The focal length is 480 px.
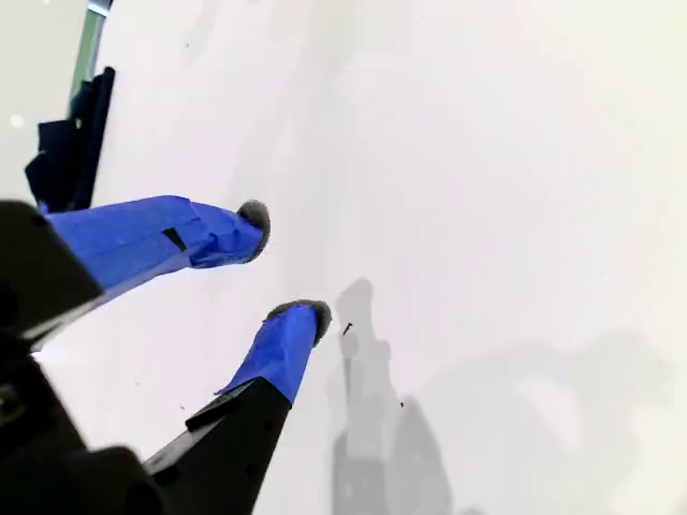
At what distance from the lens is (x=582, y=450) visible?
0.394 ft

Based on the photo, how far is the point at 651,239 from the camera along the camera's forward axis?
117 millimetres

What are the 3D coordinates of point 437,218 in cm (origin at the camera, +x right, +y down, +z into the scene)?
(3.0, -1.3, 16.1)

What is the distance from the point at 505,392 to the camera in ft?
0.45

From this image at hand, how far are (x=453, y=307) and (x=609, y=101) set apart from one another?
0.07 meters

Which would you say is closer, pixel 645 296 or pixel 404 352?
pixel 645 296

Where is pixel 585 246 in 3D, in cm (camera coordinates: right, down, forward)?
(6.2, -0.3, 12.7)

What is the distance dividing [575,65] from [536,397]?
0.09m

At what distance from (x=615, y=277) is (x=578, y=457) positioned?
0.150 feet

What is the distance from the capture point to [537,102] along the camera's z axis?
5.62 inches

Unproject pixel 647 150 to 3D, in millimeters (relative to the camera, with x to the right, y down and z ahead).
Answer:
(76, -27, 123)

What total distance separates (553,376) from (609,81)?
0.08m

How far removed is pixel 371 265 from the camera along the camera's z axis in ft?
0.58

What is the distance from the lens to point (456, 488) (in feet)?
0.47

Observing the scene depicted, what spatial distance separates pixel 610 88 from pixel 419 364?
0.317ft

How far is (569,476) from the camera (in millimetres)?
122

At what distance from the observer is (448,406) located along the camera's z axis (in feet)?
0.48

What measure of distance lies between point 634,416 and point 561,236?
48mm

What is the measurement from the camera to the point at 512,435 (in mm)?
133
